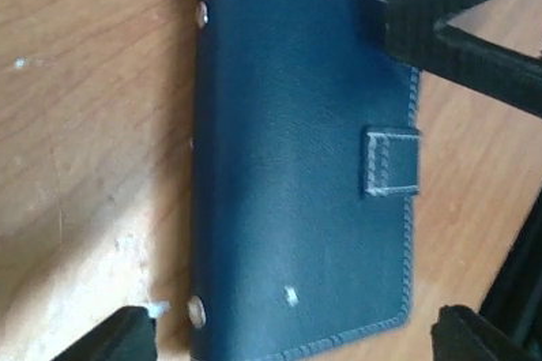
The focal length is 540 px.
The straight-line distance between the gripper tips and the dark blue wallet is 2.2 inches.
